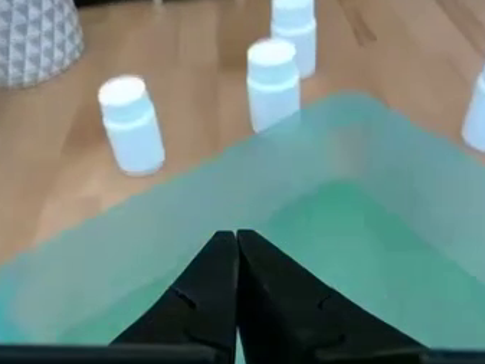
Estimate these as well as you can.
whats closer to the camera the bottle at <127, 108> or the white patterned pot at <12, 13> The bottle, it seems.
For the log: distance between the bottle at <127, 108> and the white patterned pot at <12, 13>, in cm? About 20.2 cm, straight-line.
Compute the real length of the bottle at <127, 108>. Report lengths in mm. Roughly 78 mm at its longest.
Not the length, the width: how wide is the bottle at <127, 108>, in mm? About 37 mm, judging by the image.
